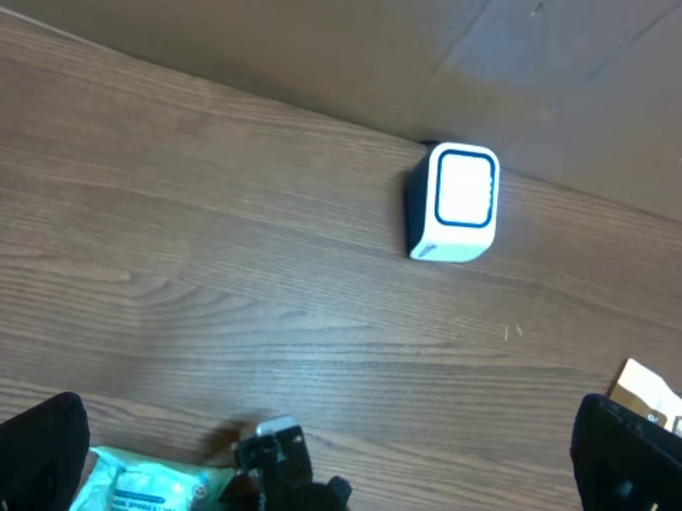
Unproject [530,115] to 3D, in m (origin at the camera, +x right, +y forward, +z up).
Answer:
(0.225, 0.555, 0.166)

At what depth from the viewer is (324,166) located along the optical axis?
0.572 meters

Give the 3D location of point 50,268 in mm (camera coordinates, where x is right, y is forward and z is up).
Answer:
(-290, 446, -13)

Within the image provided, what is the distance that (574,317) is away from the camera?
2.019 ft

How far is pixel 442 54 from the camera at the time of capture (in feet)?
1.604

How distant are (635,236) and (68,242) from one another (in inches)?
29.50

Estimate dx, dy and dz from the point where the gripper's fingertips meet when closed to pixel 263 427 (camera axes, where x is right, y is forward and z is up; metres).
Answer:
(-0.057, 0.265, -0.102)

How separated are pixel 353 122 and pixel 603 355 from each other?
447mm

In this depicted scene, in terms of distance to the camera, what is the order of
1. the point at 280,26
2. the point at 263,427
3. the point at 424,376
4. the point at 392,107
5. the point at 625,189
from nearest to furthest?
the point at 263,427 < the point at 280,26 < the point at 424,376 < the point at 392,107 < the point at 625,189

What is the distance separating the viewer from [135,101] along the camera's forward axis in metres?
0.525

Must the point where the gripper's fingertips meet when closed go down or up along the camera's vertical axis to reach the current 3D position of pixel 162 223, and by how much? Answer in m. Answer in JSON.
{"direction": "up", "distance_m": 0.069}

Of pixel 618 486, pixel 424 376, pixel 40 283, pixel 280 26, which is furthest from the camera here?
pixel 424 376

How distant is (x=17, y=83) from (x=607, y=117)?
0.666 metres

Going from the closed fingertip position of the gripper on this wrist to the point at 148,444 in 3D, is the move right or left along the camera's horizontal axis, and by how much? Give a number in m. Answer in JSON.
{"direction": "left", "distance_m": 0.178}

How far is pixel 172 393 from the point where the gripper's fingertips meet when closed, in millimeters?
400

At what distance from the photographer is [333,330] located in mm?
513

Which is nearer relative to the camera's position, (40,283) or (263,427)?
(263,427)

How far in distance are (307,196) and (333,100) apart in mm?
129

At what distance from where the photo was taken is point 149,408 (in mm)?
436

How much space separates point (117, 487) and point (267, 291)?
0.229 m

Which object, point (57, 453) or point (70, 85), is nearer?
point (57, 453)

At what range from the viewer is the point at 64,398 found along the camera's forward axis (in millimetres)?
88

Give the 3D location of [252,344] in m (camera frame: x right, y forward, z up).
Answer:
(-0.094, 0.483, -0.094)

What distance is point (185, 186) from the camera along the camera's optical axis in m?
0.512

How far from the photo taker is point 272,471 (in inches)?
13.41

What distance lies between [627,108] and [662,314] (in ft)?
1.030

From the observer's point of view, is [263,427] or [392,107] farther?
[392,107]
